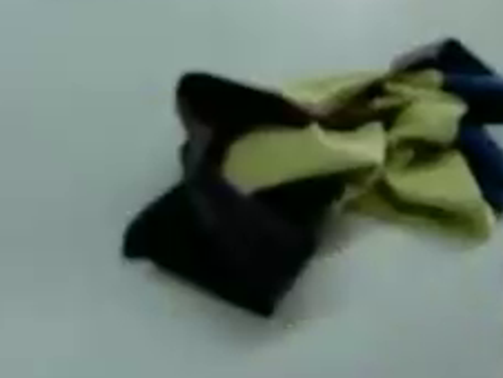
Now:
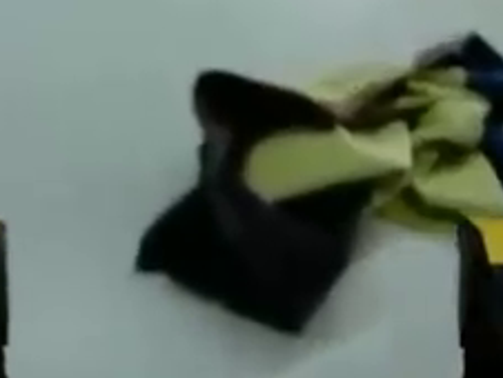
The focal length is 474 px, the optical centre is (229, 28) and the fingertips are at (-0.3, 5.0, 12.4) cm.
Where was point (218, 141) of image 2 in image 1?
[199, 139]
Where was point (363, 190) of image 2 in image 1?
[335, 183]
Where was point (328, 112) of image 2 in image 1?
[304, 111]
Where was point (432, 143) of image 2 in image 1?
[407, 141]
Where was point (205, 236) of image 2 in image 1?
[188, 227]
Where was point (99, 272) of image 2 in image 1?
[85, 259]
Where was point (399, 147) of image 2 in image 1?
[372, 144]
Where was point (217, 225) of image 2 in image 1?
[197, 216]
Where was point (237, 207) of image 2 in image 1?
[212, 200]
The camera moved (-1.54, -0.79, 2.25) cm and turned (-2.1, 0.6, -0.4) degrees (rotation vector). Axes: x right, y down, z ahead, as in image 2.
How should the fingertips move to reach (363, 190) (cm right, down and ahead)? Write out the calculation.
Match in image 1: (335, 183)
Lens distortion: too large to triangulate
Depth ≈ 24.6 cm
Right of the camera ≈ 7.5 cm
Down from the camera ≈ 9.0 cm
From the fingertips = (right, down, depth) - fingertips = (7.5, 9.0, 24.6) - (-0.3, 5.0, 12.4) = (7.8, 4.0, 12.2) cm
Between the fingers? no
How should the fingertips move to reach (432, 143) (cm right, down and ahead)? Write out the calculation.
Match in image 1: (407, 141)
Lens distortion: too large to triangulate
Depth ≈ 29.3 cm
Right of the camera ≈ 13.8 cm
Down from the camera ≈ 7.8 cm
From the fingertips = (right, down, depth) - fingertips = (13.8, 7.8, 29.3) - (-0.3, 5.0, 12.4) = (14.1, 2.8, 16.9) cm
Between the fingers? no
